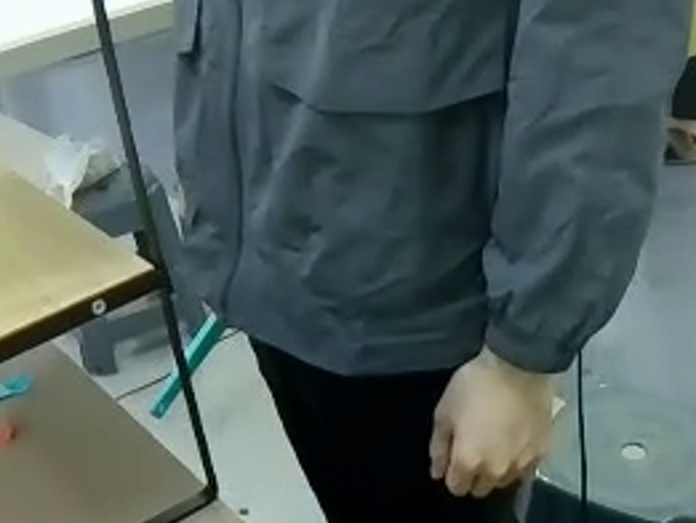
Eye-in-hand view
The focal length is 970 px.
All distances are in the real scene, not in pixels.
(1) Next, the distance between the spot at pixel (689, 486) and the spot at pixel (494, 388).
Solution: 65.7 centimeters
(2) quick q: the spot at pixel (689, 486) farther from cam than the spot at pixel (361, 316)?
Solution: Yes
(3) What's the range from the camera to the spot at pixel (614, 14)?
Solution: 56.1 centimeters
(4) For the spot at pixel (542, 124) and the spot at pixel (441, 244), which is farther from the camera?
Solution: The spot at pixel (441, 244)
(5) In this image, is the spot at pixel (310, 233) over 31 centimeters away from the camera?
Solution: Yes
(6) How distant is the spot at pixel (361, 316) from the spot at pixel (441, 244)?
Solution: 8.2 centimeters
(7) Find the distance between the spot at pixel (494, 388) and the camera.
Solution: 67.9 centimeters
